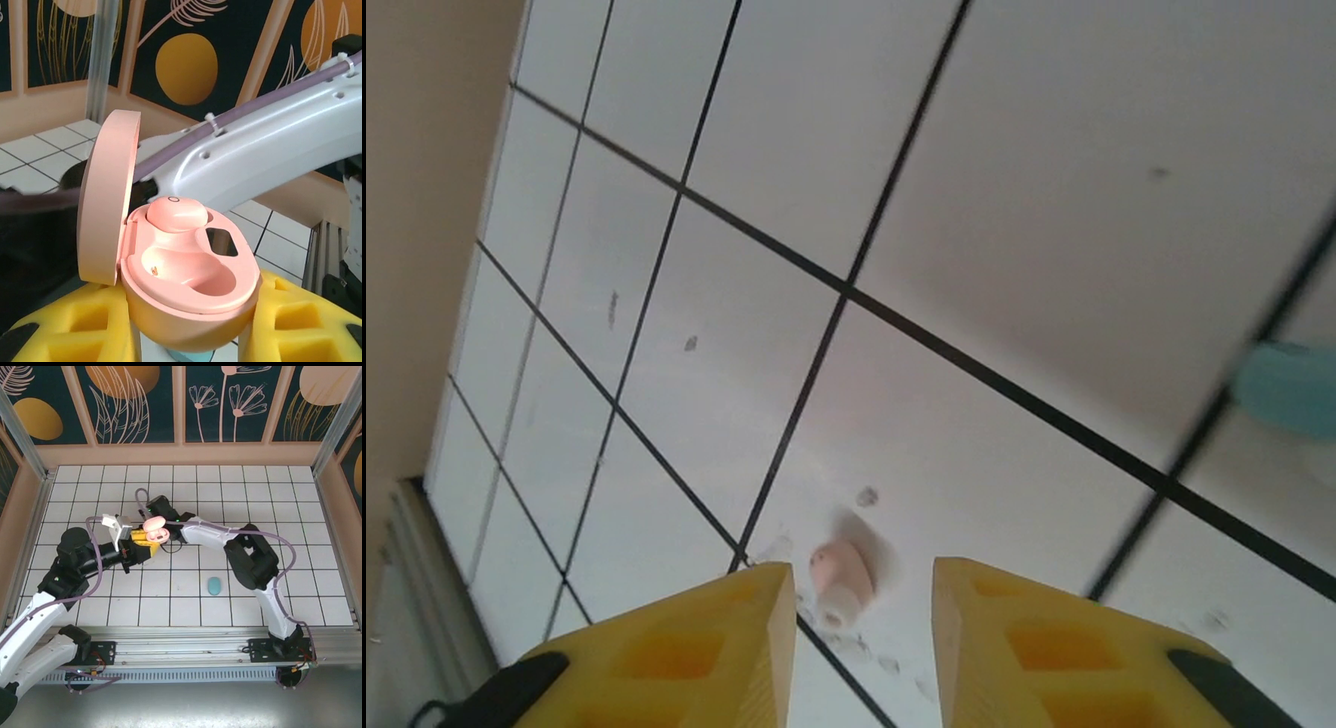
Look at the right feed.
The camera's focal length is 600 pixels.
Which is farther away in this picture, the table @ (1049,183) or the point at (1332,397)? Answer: The table @ (1049,183)
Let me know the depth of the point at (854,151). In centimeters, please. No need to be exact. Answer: 18 cm
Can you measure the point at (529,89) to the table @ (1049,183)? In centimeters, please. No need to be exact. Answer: 32 cm
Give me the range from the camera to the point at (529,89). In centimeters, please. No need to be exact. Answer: 34 cm
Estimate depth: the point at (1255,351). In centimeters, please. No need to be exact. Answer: 11 cm
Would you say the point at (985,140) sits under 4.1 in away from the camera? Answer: Nope
